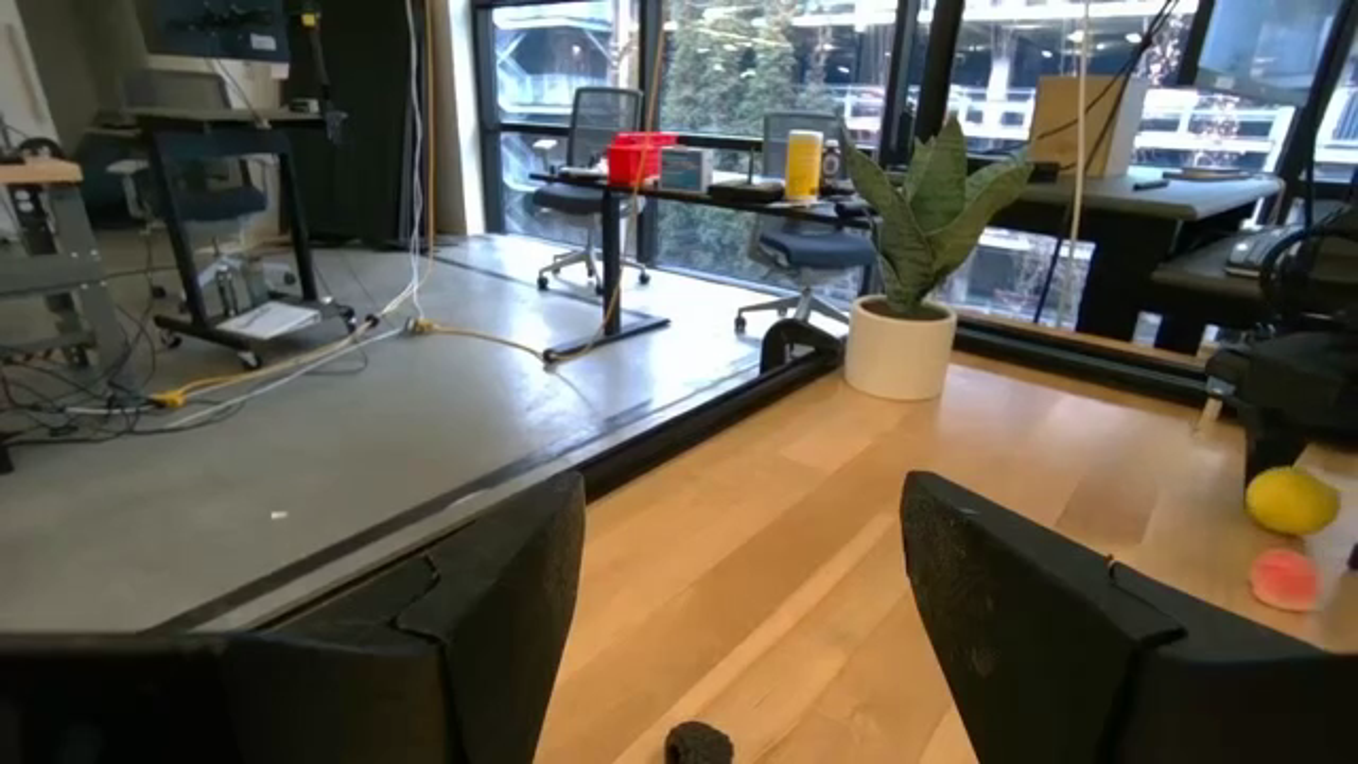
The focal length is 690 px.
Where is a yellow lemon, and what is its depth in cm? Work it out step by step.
Pixel: (1289, 499)
Endpoints: (1292, 467), (1292, 533)
Size in the image = 533 - 467 = 66 px
Actual size: about 4.3 cm
Distance from the camera = focal length * actual size / size in the image = 690 * 4.3 / 66 = 45.0 cm
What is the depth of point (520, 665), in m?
0.078
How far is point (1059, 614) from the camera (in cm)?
6.7
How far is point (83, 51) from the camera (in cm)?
334.1
